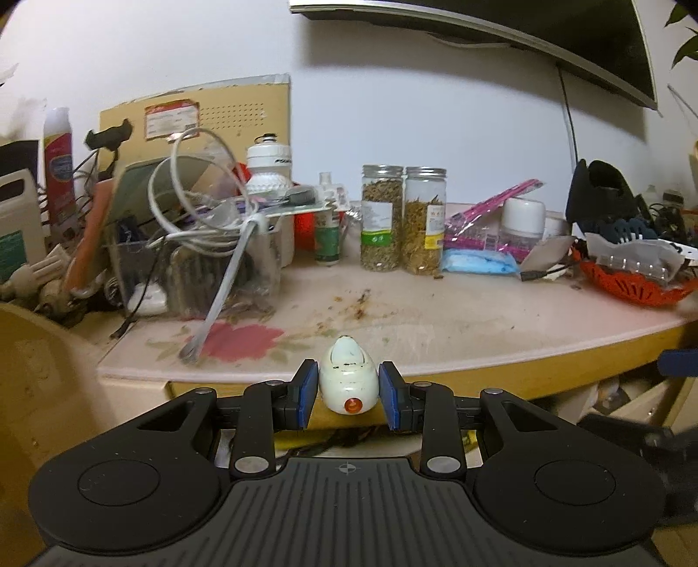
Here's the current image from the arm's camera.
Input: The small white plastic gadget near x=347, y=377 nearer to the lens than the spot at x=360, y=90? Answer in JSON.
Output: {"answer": true}
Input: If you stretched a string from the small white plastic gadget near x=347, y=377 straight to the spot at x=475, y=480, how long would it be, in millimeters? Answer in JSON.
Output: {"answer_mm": 91}
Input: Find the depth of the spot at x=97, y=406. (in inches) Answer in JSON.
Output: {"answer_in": 9.7}
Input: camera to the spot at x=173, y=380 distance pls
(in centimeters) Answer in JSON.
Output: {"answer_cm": 22.7}
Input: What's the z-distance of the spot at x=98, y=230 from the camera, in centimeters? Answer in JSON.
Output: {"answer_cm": 25.4}
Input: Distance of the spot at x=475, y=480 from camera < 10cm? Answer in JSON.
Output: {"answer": true}
